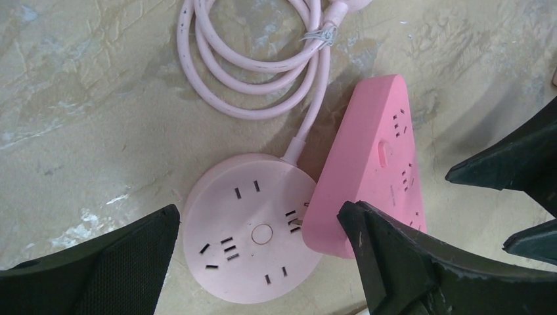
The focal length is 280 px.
> Robot, is the pink power strip near (370, 174) under 8 centimeters from your finger tips? Yes or no?
yes
